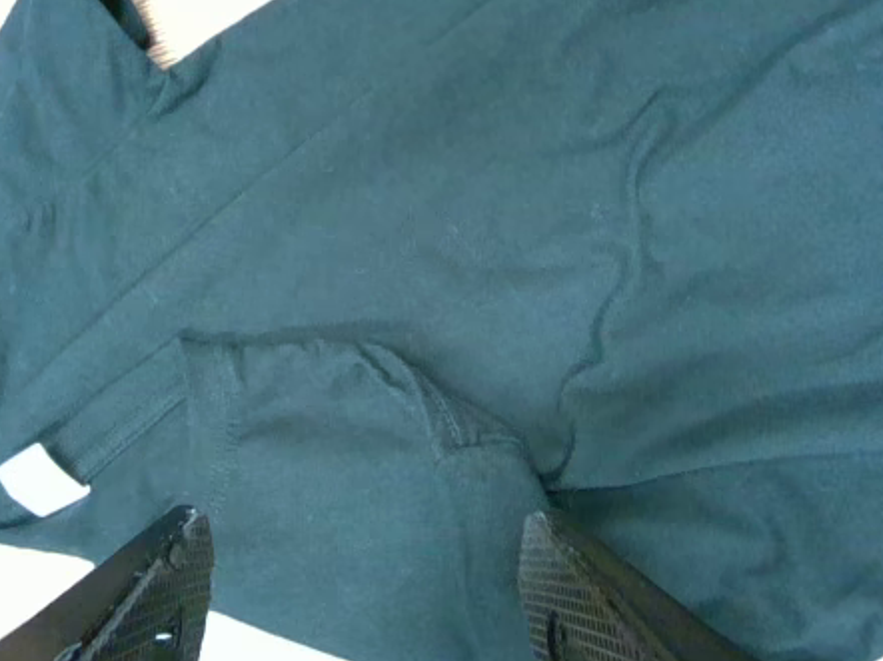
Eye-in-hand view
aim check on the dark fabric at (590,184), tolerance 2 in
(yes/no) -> no
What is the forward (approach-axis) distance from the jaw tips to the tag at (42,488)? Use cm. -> 17.9 cm
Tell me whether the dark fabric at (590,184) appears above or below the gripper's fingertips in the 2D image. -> above
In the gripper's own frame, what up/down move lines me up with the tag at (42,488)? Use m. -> down 0.144 m
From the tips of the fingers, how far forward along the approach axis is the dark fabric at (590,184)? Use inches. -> 8.4 in
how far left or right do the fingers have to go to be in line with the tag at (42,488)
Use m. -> left 0.160 m
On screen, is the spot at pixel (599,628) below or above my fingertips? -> below
